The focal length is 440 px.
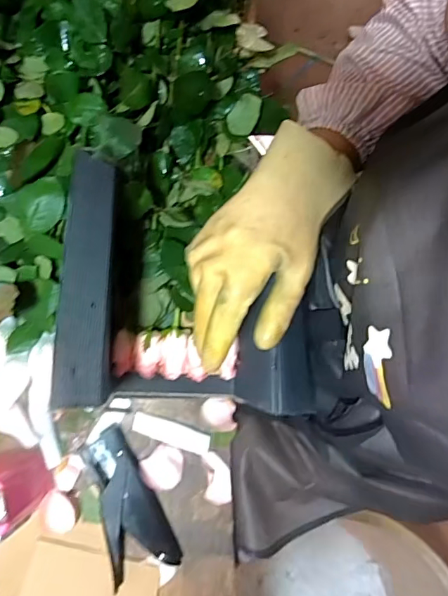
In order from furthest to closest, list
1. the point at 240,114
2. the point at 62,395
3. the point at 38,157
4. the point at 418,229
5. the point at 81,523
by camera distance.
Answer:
the point at 240,114 → the point at 81,523 → the point at 38,157 → the point at 62,395 → the point at 418,229

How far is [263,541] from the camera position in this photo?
1.789 ft

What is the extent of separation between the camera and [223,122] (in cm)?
58.8

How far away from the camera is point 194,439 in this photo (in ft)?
1.788

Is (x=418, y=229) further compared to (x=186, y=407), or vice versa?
(x=186, y=407)

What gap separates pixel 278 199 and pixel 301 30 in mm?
1585

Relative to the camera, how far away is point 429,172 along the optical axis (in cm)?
28.1

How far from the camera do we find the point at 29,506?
47.6cm

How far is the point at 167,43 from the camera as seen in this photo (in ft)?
1.902

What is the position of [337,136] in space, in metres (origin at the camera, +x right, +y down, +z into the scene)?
(0.095, -0.140, 0.376)

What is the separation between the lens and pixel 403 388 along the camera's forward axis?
285mm

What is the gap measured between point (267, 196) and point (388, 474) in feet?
1.057

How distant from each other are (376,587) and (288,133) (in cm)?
119.5

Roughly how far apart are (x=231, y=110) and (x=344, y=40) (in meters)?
1.390

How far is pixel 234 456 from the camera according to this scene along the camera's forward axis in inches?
21.91

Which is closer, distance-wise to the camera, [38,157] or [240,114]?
[38,157]

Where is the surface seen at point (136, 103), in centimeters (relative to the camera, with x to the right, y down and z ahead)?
(-10.5, -23.4, 48.7)

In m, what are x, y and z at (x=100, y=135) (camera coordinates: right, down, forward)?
(-0.133, -0.176, 0.440)

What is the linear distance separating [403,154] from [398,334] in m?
0.122

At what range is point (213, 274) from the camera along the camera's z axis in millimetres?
347

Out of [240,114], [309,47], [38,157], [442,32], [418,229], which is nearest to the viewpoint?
[418,229]

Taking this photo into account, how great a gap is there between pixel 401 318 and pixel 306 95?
0.226 meters

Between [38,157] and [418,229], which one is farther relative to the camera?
[38,157]
